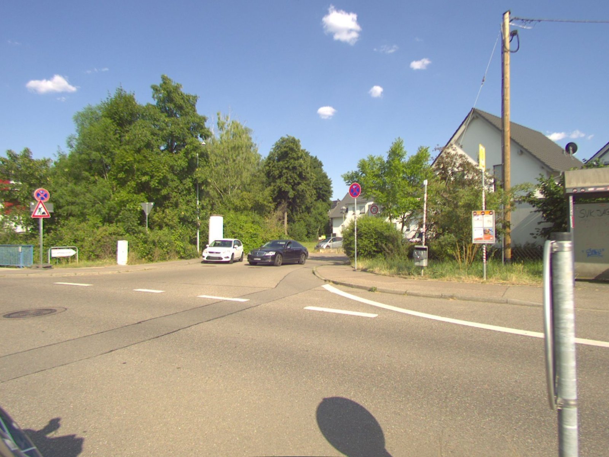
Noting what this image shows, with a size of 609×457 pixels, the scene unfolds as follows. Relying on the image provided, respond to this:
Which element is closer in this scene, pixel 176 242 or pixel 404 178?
pixel 404 178

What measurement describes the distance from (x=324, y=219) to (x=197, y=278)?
61.0 metres

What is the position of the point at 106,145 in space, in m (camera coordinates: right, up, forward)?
(-12.24, 4.96, 23.25)

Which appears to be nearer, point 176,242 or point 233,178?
point 176,242

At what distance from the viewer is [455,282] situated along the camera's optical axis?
9.80m

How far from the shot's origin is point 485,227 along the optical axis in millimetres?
9862

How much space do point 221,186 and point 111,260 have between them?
69.3 ft

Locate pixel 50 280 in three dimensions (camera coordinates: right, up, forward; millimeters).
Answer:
(-8987, -1775, 13311)

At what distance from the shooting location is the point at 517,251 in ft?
50.4

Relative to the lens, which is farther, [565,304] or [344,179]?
[344,179]

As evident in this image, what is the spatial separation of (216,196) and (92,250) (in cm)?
2167

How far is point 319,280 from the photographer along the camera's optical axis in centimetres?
1272

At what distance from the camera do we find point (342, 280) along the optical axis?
1137 cm

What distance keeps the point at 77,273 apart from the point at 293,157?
174ft

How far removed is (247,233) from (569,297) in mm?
28744

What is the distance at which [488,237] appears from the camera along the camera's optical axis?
9810 millimetres

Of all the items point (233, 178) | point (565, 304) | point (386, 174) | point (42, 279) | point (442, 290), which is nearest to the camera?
point (565, 304)

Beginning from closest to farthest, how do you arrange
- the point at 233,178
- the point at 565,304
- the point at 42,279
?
the point at 565,304, the point at 42,279, the point at 233,178

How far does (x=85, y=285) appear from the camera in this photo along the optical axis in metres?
11.7

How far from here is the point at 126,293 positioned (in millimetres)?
9810

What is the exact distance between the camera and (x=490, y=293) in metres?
8.06

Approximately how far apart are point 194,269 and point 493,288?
46.1 feet

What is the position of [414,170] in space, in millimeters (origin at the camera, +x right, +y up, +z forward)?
(6408, 3306, 22291)
